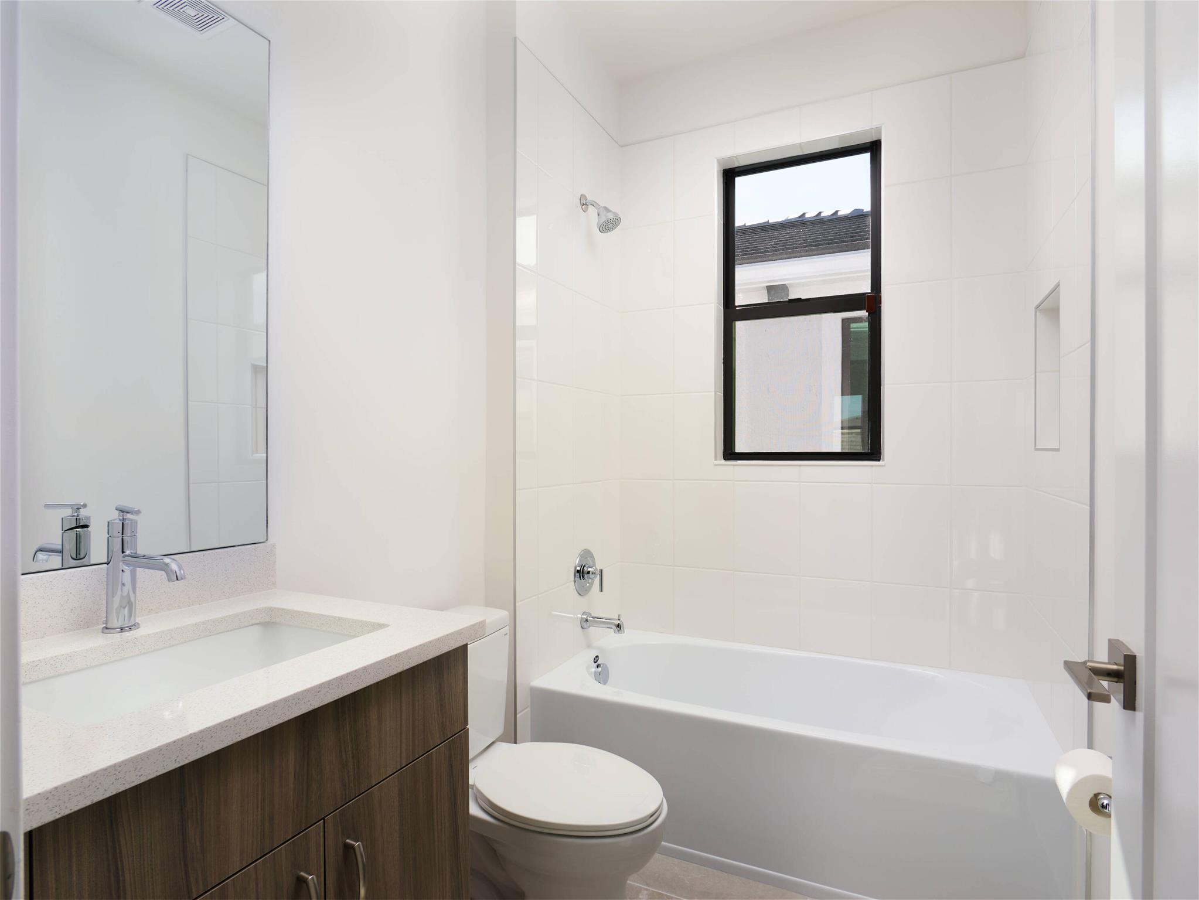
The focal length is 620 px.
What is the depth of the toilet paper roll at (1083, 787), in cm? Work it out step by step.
Endpoints: (1084, 748), (1084, 830)
Real size ≈ 14.7 cm
Size in the image = 830 - 748 = 82 px
Distance = focal length × real size / size in the image = 620 × 14.7 / 82 = 111.1 cm
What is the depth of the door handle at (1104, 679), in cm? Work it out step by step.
Endpoints: (1063, 666), (1136, 666)
Real size ≈ 8.7 cm
Size in the image = 1136 - 1063 = 73 px
Distance = focal length × real size / size in the image = 620 × 8.7 / 73 = 73.9 cm
